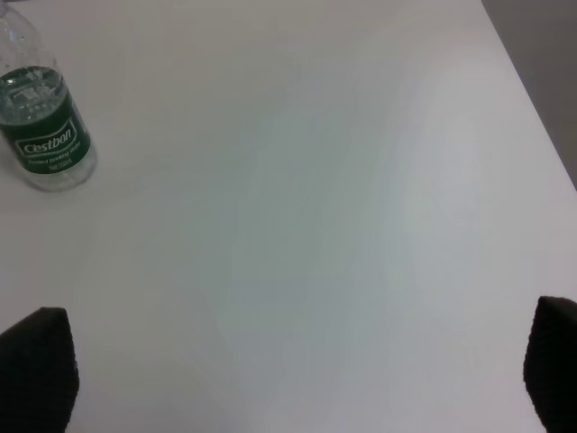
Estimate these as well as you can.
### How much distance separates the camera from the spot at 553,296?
29.7 cm

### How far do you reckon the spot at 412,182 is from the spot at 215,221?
12.4 cm

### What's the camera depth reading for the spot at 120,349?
27.0 cm

